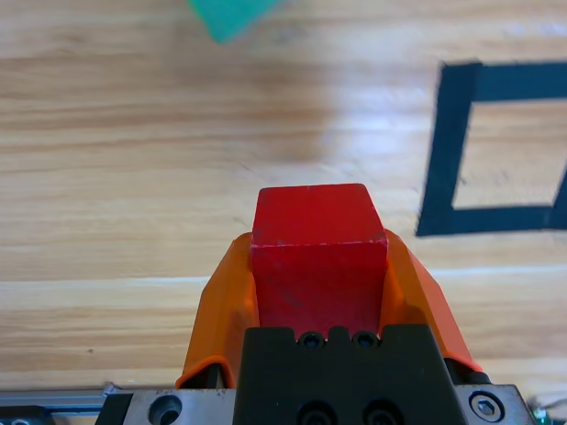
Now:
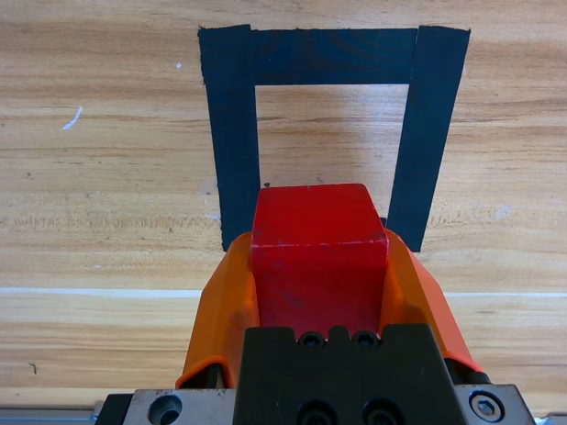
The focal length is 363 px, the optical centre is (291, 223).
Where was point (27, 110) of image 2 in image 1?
[290, 128]
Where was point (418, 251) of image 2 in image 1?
out of view
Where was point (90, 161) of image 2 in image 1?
[328, 166]
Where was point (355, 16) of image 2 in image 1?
[560, 51]
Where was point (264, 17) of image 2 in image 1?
[492, 55]
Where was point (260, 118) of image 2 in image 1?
[470, 129]
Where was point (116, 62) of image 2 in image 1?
[372, 90]
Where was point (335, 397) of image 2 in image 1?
on the gripper
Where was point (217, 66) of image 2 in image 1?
[448, 91]
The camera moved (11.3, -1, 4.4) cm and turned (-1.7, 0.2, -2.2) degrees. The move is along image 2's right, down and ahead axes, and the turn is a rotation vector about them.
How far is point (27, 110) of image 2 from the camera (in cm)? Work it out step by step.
In image 1: (290, 128)
Lens distortion: small
With the camera's turn undone = (290, 128) rotated by (1.7, -0.2, 2.2) degrees = (293, 116)
Parallax in x = 293 - 27 = 266 px
Pixels from centre = 293 - 291 = 2 px
Depth = (focal length * move right - pixels from centre * move ahead) / parallax = (363 * 11.3 - 2 * 4.4) / 266 = (4101.9 - 8.8) / 266 = 4093.1 / 266 = 15.4 cm
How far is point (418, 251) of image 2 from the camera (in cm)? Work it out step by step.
In image 1: out of view, so can't triangulate
Depth by eye ~ 18.6 cm
